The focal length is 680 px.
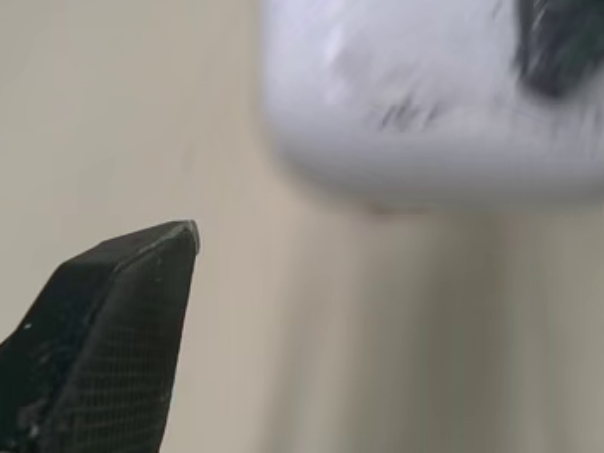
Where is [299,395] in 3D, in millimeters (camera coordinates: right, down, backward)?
(0, 51, -212)

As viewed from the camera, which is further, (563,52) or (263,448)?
(263,448)

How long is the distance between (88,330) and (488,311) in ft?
0.522

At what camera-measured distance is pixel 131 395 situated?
0.255 feet

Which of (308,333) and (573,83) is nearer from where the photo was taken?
(573,83)

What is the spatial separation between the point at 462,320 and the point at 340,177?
132mm

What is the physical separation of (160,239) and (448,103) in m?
0.040

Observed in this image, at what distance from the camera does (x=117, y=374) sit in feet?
0.243

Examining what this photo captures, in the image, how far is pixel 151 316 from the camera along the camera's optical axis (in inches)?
3.33

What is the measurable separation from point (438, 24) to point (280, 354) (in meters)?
0.154

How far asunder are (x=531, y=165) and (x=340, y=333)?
0.141 meters

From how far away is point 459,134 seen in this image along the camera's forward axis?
0.086 metres

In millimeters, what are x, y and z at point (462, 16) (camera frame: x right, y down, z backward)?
(21, -28, -88)

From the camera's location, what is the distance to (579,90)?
0.088 meters

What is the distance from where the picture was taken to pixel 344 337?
0.723 feet

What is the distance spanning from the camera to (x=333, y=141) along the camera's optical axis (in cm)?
8.6

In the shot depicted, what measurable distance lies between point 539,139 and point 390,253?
0.495ft

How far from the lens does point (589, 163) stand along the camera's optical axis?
88 millimetres

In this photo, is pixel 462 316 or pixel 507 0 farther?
pixel 462 316

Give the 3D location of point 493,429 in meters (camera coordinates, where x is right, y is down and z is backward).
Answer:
(0.052, 0.055, -0.183)

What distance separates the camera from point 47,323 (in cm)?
7.2
